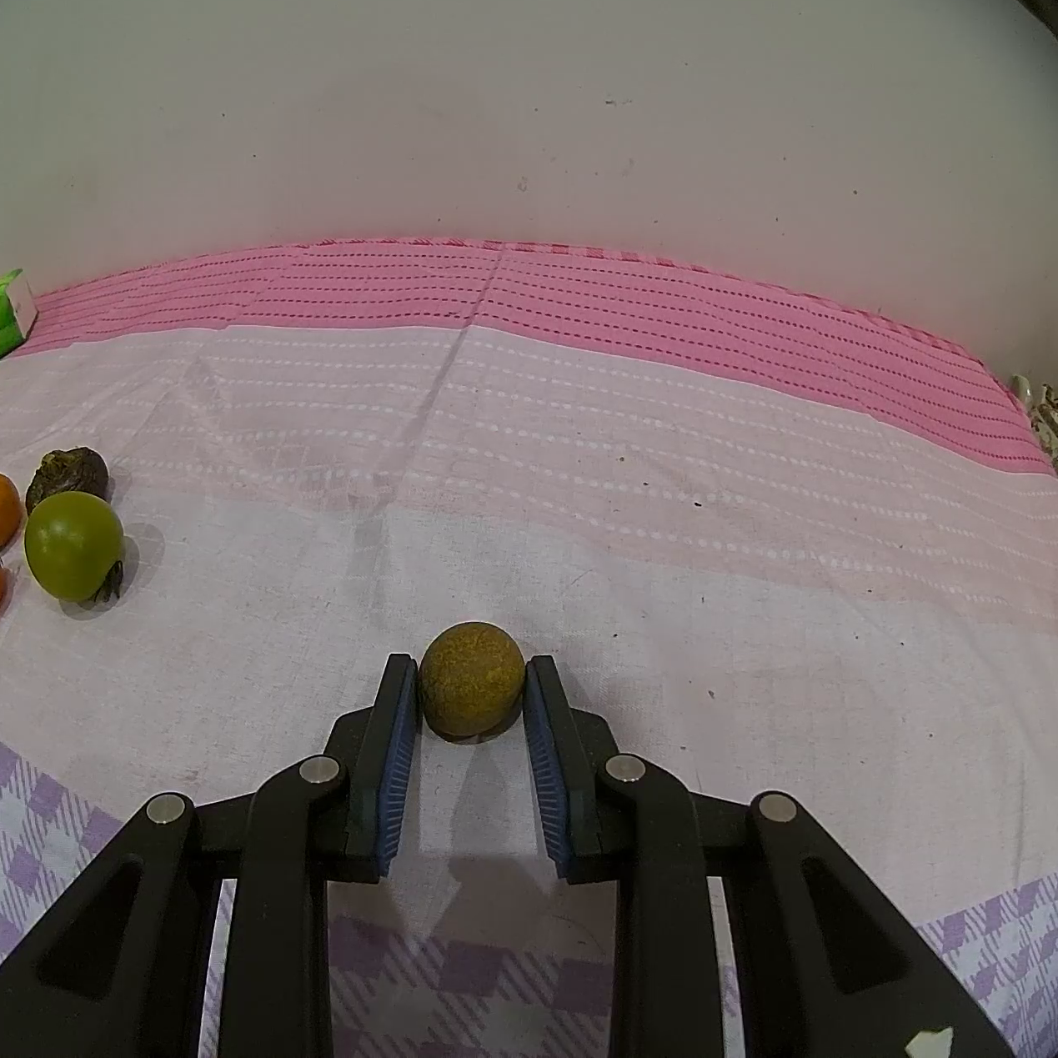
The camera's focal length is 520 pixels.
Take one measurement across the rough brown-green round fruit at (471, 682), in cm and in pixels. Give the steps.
Physical size ~ 2.9 cm
Opposite edges: (471, 622), (471, 742)
Size in pixels = 742 - 622 = 120 px
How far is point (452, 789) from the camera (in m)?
0.110
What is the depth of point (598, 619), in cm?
14.1
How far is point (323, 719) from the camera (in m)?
0.123
